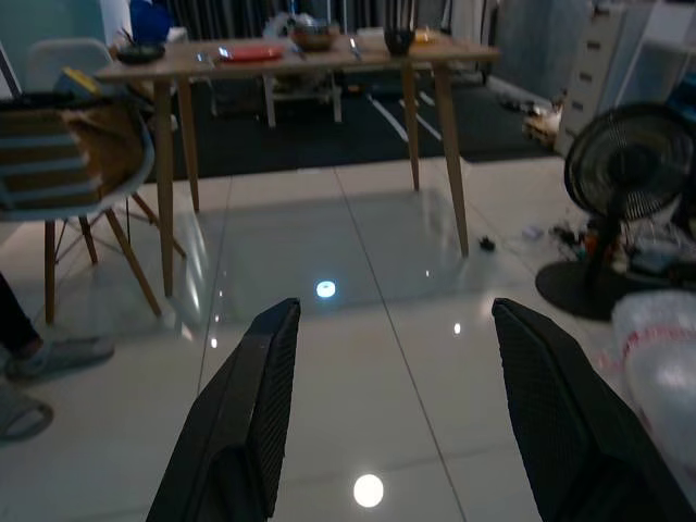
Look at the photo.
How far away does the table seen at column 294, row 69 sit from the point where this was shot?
112.9 cm
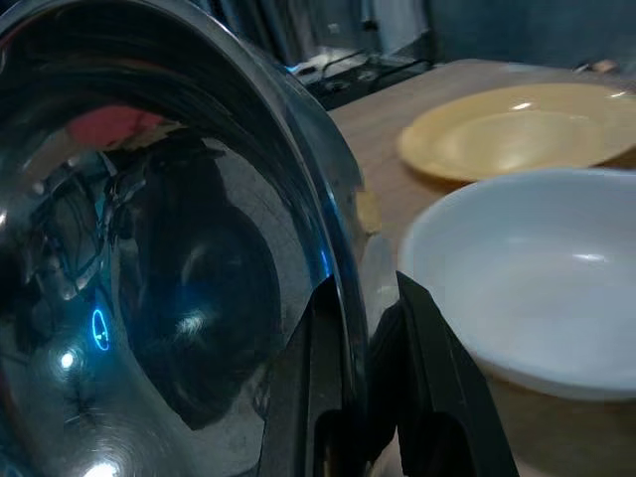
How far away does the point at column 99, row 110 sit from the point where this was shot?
12.6 cm
